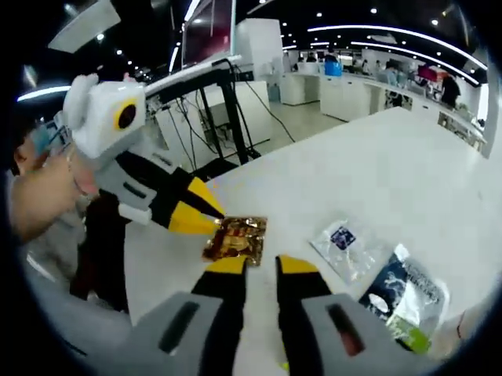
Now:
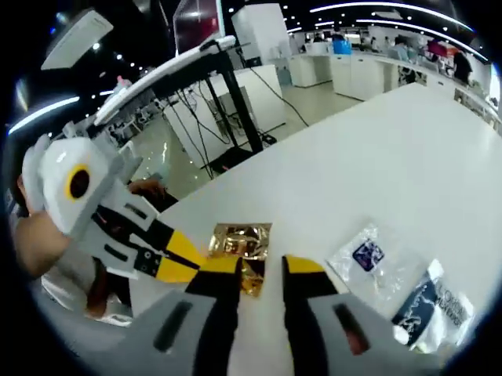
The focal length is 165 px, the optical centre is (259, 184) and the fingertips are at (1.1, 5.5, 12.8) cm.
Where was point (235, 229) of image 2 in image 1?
[234, 220]
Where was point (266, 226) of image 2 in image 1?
[262, 217]
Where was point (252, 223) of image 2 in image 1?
[251, 214]
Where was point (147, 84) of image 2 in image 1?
[162, 86]
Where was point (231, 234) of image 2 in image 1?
[233, 223]
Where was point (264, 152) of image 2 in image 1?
[259, 160]
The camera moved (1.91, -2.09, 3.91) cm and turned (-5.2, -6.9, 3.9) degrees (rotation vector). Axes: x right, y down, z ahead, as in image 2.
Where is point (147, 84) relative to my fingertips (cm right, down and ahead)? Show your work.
Same point in image 1: (162, 86)
Lens distortion: too large to triangulate
Depth by eye ≈ 16.3 cm
Right of the camera ≈ -16.4 cm
Down from the camera ≈ -14.5 cm
From the fingertips = (right, down, depth) − fingertips = (-16.4, -14.5, 16.3) − (1.1, 5.5, 12.8) = (-17.5, -20.0, 3.5) cm
Between the fingers? no
